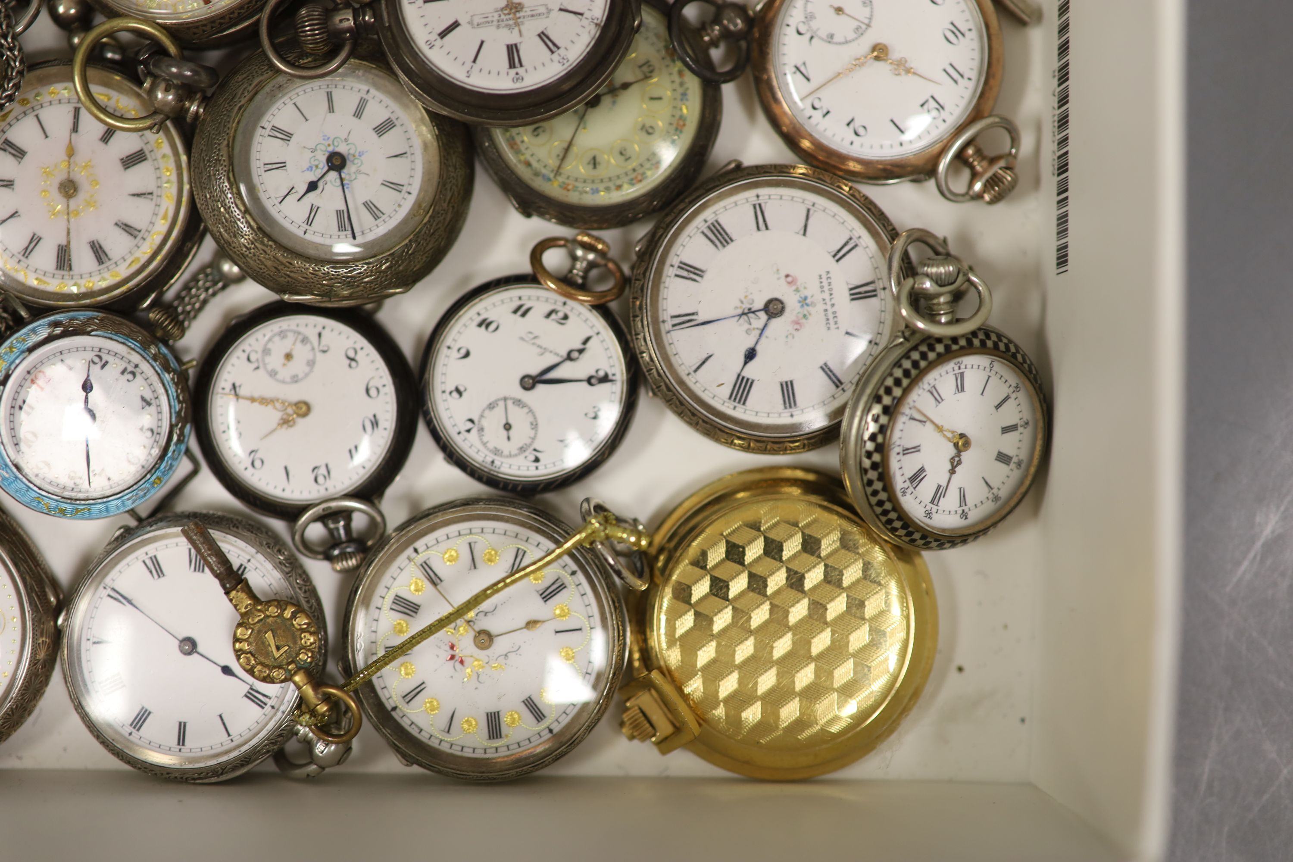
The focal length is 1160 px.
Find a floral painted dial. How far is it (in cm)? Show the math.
Location: (486, 650)
Opposite edges: (370, 570), (592, 707)
Size in the image = √((592 - 370)² + (707 - 570)²) = 261 px
Actual size ≈ 4.3 cm
Distance = focal length · actual size / size in the image = 1160 · 4.3 / 261 = 19.1 cm
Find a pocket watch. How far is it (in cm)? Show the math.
Location: (313, 173)
Opposite edges: (76, 53), (453, 239)
Size in the image = √((453 - 76)² + (239 - 53)²) = 420 px
Actual size ≈ 6.7 cm
Distance = focal length · actual size / size in the image = 1160 · 6.7 / 420 = 18.5 cm
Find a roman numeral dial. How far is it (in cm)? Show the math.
Location: (771, 304)
Opposite edges: (753, 430), (789, 182)
Size in the image = √((789 - 753)² + (430 - 182)²) = 251 px
Actual size ≈ 4.1 cm
Distance = focal length · actual size / size in the image = 1160 · 4.1 / 251 = 18.9 cm
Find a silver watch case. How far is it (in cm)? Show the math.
Location: (551, 742)
Opposite edges: (473, 778), (504, 499)
Size in the image = √((504 - 473)² + (778 - 499)²) = 281 px
Actual size ≈ 4.6 cm
Distance = focal length · actual size / size in the image = 1160 · 4.6 / 281 = 19.0 cm
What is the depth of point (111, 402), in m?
0.19
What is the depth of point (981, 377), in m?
0.18
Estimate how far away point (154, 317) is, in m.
0.19
